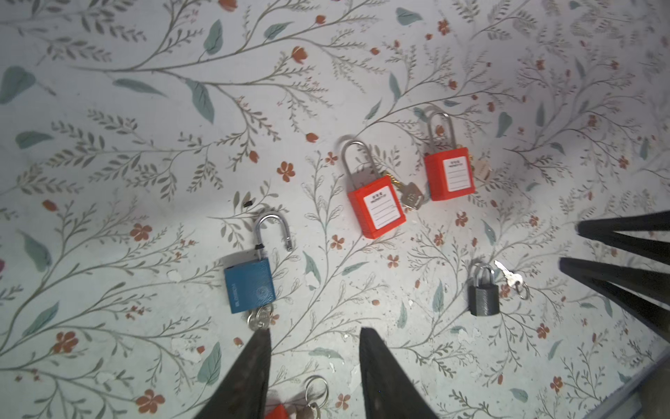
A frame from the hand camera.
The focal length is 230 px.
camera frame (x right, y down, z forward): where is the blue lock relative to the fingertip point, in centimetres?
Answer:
(-5.3, 1.0, 10.0)
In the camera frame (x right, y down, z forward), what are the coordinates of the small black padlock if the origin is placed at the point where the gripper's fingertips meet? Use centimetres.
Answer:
(17.9, 3.4, 15.3)
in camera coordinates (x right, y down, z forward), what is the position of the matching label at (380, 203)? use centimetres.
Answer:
(6.0, -0.4, 21.5)
